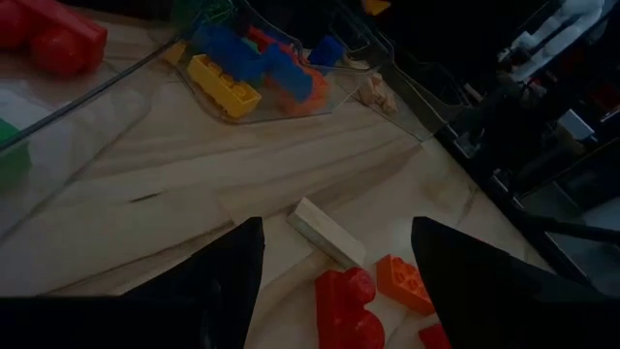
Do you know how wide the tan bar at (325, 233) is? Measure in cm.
3cm
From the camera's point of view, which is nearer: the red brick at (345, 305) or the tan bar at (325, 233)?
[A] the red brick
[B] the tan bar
[A] the red brick
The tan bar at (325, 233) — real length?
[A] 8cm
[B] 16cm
[A] 8cm
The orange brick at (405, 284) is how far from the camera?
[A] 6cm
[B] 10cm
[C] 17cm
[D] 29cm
[D] 29cm
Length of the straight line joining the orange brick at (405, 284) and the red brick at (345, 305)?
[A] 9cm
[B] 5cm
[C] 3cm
[A] 9cm
